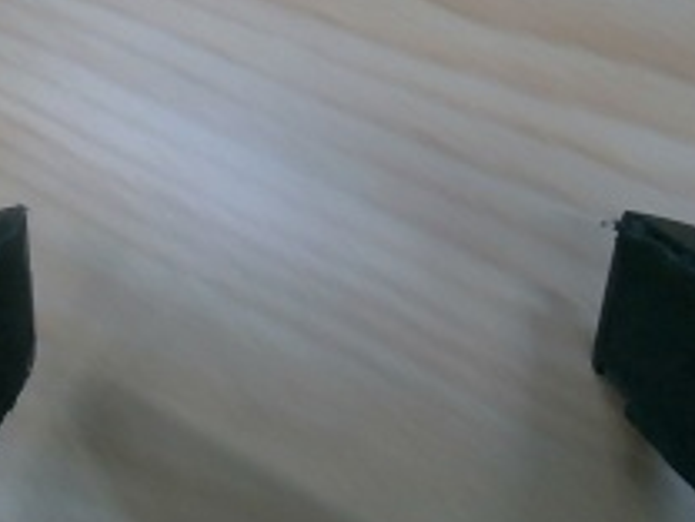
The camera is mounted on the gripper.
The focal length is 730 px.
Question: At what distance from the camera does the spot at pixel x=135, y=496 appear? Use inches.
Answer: 4.0

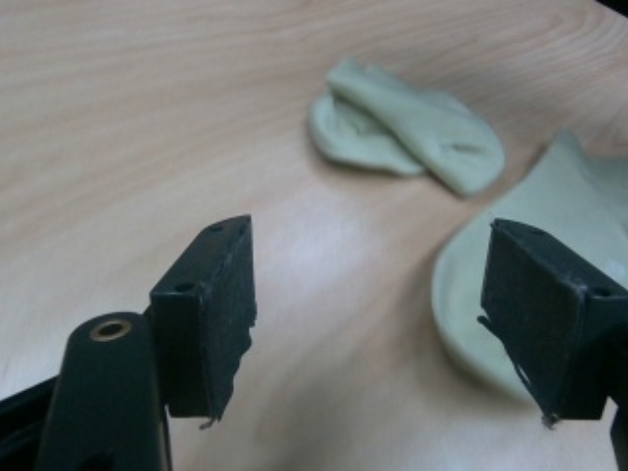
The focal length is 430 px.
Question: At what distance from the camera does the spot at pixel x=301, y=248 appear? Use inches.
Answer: 6.8

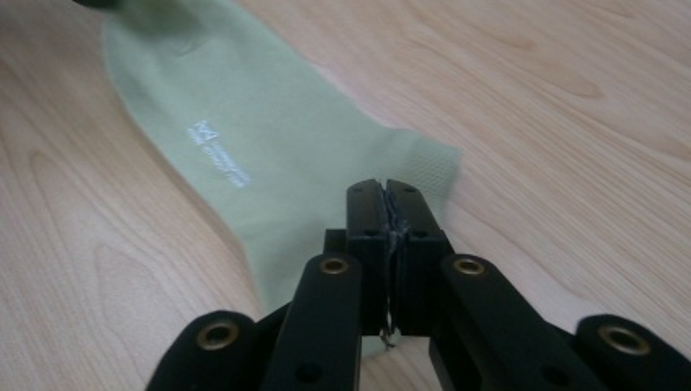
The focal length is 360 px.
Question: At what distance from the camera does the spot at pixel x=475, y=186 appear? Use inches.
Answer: 6.2

